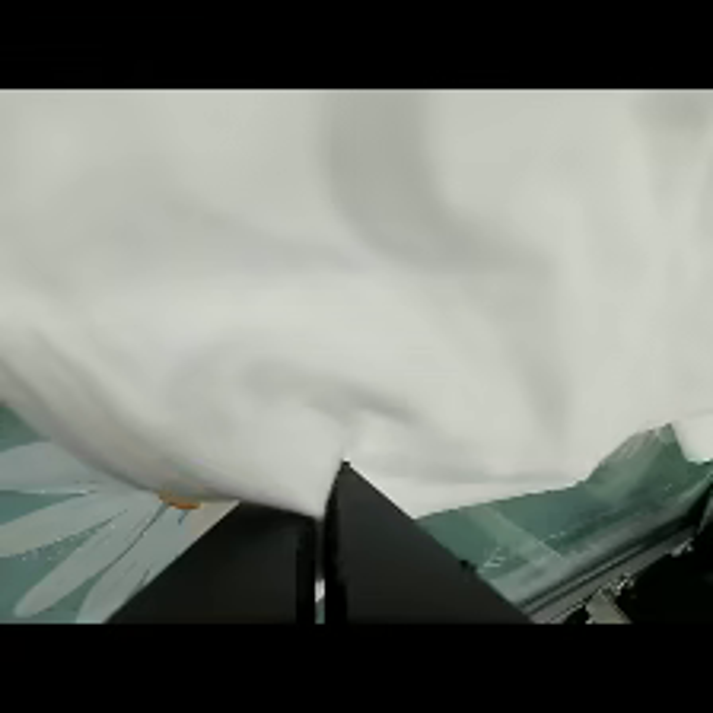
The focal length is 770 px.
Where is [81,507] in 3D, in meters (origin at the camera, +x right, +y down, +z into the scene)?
(-0.056, 0.031, 0.170)

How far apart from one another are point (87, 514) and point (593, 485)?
32.2 centimetres

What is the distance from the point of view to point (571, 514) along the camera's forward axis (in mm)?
430

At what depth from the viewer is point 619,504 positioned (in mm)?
487

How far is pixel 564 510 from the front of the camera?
41.9 centimetres

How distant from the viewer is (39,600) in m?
0.181

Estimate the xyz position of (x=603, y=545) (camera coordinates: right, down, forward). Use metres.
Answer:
(0.187, 0.122, 0.528)

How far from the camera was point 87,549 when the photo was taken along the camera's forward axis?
180 mm

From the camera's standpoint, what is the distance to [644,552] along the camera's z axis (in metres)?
0.601

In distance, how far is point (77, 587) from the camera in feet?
0.612

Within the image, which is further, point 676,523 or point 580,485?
point 676,523

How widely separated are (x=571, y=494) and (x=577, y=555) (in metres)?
0.112

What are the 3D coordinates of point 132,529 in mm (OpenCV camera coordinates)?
(-49, 39, 186)

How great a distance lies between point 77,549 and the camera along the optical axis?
178 mm

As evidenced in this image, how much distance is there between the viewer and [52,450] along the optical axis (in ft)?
0.510

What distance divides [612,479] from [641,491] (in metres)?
0.075

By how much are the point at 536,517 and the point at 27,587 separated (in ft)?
0.917

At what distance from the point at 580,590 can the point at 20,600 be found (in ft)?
1.486
